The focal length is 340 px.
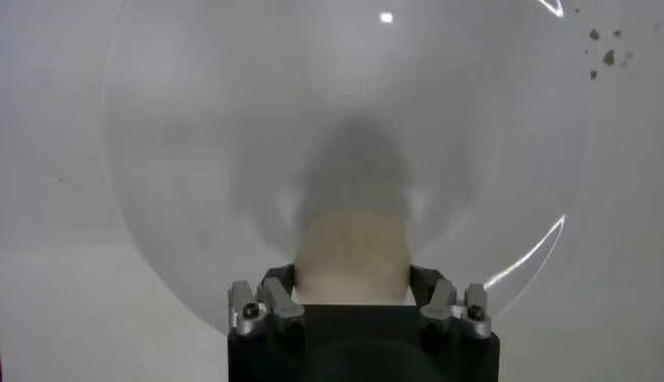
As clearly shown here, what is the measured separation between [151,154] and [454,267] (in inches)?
8.96

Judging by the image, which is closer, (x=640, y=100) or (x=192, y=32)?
(x=192, y=32)

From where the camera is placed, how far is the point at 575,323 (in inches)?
10.27

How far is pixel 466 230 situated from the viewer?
25.0 centimetres

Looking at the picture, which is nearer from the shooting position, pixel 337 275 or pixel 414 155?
pixel 337 275

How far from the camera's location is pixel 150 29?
21.4 centimetres

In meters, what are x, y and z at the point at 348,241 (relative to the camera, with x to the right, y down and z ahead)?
(0.008, 0.031, 0.219)

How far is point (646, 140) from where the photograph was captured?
254mm

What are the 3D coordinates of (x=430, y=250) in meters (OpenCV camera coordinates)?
(0.069, 0.043, 0.250)

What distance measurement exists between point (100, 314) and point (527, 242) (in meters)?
0.318

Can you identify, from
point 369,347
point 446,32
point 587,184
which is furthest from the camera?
point 587,184

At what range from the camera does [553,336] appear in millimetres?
261

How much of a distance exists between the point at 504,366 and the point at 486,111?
19.5 cm

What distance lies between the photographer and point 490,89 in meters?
0.240

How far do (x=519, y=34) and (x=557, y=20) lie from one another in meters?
0.025

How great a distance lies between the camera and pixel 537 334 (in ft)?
0.853

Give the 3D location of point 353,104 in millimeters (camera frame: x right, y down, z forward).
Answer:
(12, -62, 240)

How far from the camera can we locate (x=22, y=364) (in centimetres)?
24.3

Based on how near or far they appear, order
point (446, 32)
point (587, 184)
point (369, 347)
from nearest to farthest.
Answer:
point (369, 347)
point (446, 32)
point (587, 184)

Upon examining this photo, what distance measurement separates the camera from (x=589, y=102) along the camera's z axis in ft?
0.806

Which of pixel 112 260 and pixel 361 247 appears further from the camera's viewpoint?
pixel 112 260

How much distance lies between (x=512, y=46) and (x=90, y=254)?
33.1 centimetres

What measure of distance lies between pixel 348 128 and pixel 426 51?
0.077 meters
